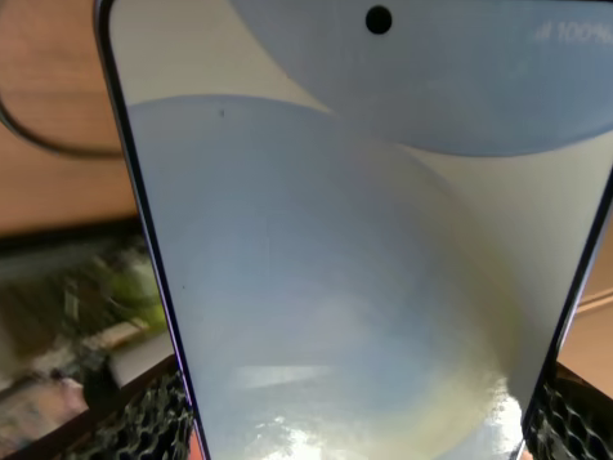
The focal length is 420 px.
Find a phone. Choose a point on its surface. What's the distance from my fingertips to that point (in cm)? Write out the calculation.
Where the fingertips would meet: pixel (365, 377), depth ≈ 9.5 cm
Phone: pixel (377, 142), depth ≈ 6.4 cm
Ahead = object depth - fingertip depth = 6.4 - 9.5 = -3.1 cm
Right of the fingertips ≈ 0.2 cm
Down from the fingertips ≈ -4.7 cm
Total distance = √(ahead² + right² + down²) = √((-3.1)² + 0.2² + (-4.7)²) = 5.6 cm
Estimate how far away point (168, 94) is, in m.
0.061
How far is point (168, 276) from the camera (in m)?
0.075
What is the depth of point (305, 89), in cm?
6.1
